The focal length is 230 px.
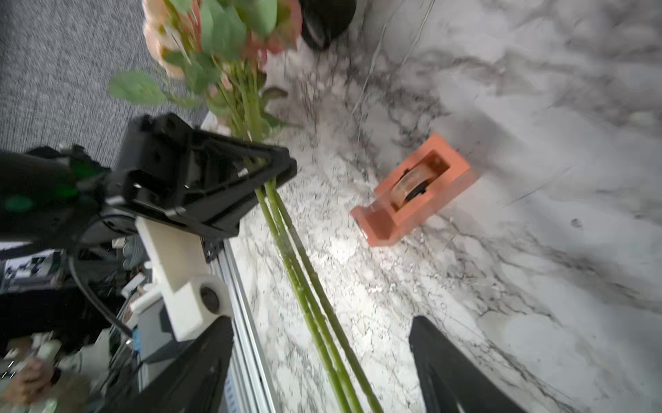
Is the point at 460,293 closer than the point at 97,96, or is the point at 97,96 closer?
the point at 460,293

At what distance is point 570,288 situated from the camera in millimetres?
189

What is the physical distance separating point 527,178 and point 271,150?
234 mm

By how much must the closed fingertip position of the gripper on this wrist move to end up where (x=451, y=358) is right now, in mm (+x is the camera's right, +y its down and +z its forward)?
(38, -6, -25)

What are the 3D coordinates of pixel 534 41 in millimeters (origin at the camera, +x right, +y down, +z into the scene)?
(207, -145, 225)

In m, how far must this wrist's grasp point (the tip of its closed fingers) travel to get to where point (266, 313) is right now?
0.345

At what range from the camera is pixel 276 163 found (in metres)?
0.177

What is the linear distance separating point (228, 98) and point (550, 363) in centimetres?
35.4

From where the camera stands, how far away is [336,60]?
383 millimetres

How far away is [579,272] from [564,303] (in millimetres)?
26

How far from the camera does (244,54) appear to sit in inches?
8.27

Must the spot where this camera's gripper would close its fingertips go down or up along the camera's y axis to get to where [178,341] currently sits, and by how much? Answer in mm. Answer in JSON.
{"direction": "down", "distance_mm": 30}

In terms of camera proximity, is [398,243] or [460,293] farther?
[398,243]

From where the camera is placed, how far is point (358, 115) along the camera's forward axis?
34.2cm

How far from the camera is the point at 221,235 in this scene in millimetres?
200

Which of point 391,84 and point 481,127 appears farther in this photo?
point 391,84

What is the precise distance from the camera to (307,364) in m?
0.333

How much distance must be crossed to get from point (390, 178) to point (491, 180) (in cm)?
10.0

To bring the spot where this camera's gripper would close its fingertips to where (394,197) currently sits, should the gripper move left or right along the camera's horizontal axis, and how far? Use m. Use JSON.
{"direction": "right", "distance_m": 0.071}

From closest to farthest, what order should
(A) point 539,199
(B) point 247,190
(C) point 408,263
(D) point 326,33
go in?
1. (B) point 247,190
2. (A) point 539,199
3. (C) point 408,263
4. (D) point 326,33

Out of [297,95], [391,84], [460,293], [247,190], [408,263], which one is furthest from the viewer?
[297,95]

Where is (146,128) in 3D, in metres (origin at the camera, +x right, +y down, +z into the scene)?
(-0.126, -0.048, 0.165)

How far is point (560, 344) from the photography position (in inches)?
7.41

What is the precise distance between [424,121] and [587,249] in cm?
18.2

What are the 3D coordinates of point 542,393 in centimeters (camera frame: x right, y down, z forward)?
(18.1, 14.8, 19.1)

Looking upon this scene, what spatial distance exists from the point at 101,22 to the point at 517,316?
0.855m

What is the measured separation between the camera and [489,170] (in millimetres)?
234
